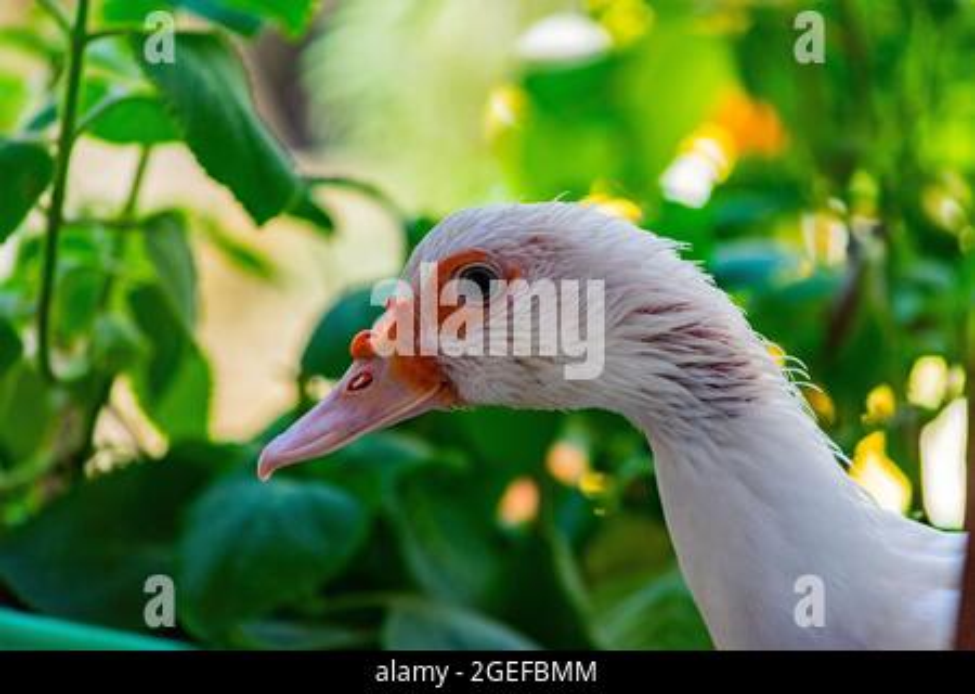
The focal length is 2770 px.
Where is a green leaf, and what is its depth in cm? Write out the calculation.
Pixel: (263, 547)
Edges: (180, 593), (354, 499)
Size in the image = sqrt((354 - 180)^2 + (593 - 499)^2) = 198 px
Physical size ≈ 7.0 cm
Distance = focal length * physical size / size in the image = 2770 * 7.0 / 198 = 97.9 cm
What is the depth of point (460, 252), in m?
0.81
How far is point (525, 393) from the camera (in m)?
0.82
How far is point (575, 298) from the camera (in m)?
0.81
